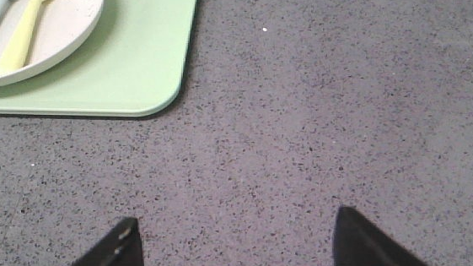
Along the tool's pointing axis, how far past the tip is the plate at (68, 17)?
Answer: 337 mm
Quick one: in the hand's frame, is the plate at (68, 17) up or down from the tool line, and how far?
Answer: up 29 mm
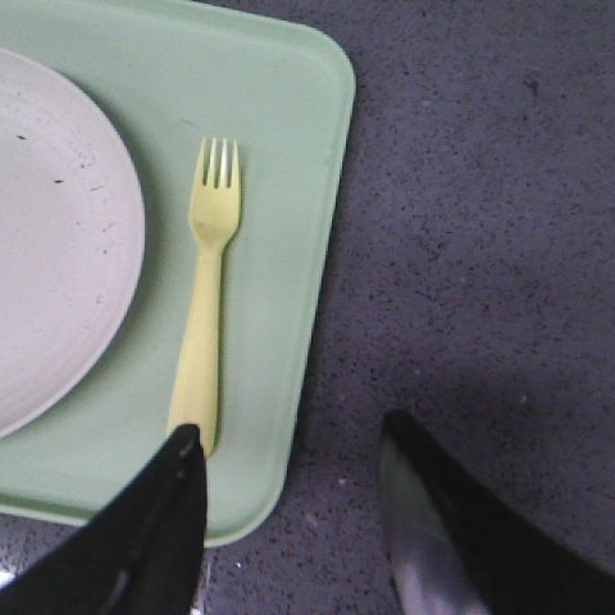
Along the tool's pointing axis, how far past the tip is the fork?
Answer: 217 mm
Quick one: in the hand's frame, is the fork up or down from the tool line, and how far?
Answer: up 7 mm
